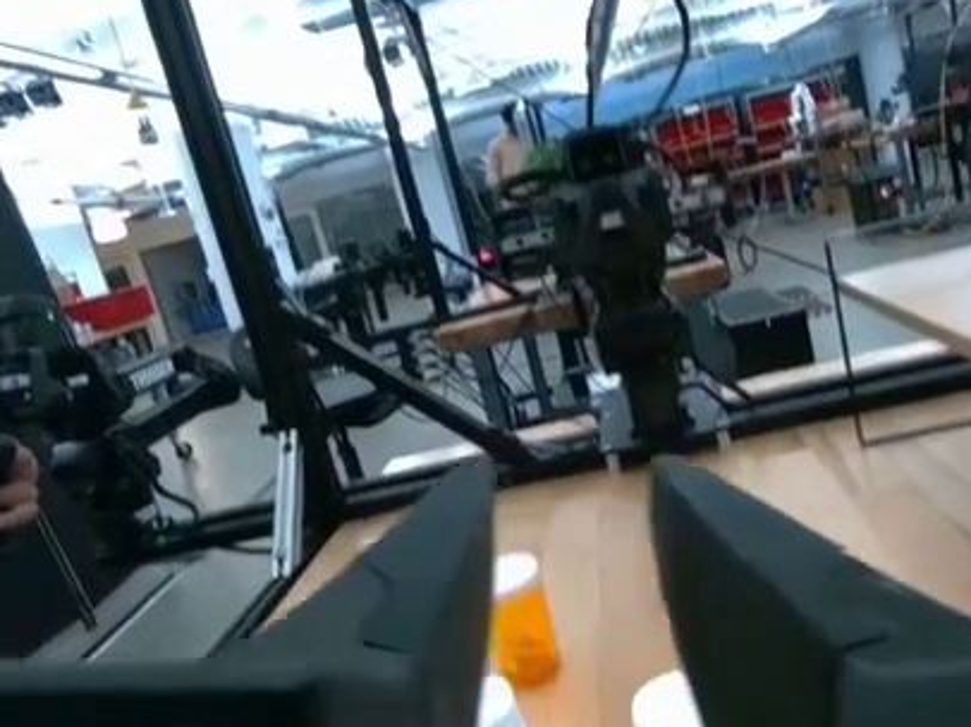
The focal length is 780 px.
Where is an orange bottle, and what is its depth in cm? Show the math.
Pixel: (524, 646)
Endpoints: (524, 553), (524, 685)
Size in the image = 685 - 553 = 132 px
Actual size ≈ 7.6 cm
Depth = focal length × actual size / size in the image = 780 × 7.6 / 132 = 44.9 cm
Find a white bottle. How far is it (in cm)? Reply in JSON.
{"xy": [668, 723], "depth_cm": 26.7}
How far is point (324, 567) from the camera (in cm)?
72.0
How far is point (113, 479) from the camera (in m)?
0.844
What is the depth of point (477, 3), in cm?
433.5
